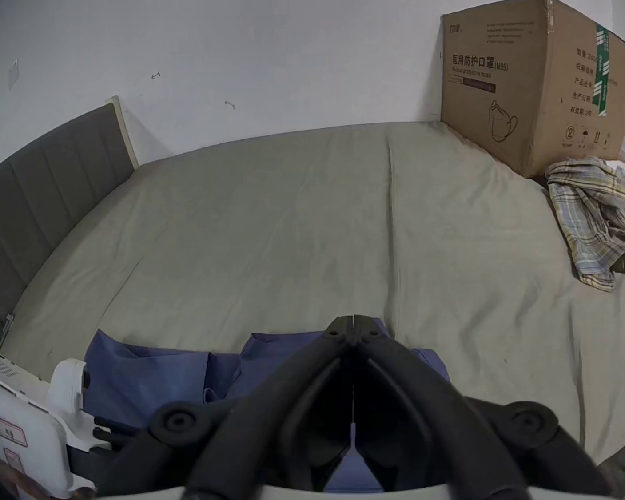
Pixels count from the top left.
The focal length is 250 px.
Estimate the true distance between the brown cardboard box @ (535, 79) and the surface at (327, 151). Report lengths in centimetres.
Answer:
It comes to 63.3 cm.
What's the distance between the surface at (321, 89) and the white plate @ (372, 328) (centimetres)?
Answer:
I don't see a white plate.
